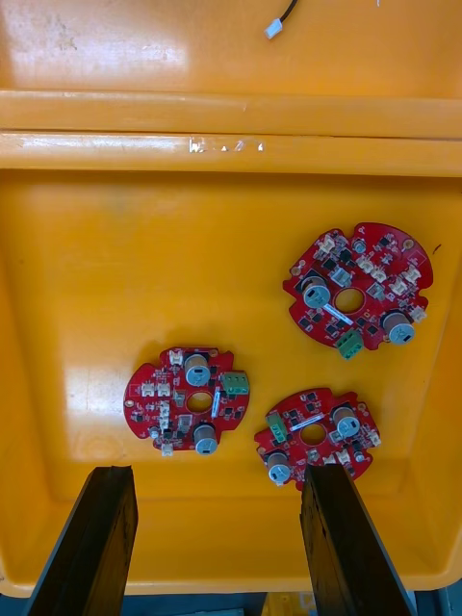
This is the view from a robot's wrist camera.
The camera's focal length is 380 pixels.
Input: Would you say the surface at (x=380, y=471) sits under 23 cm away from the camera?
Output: Nope
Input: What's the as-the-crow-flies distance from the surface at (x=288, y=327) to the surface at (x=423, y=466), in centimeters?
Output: About 16.2 cm
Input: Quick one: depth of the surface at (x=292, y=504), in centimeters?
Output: About 32.3 cm
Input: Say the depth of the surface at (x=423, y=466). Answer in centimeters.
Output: About 29.5 cm
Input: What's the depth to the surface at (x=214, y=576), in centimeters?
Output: About 27.4 cm
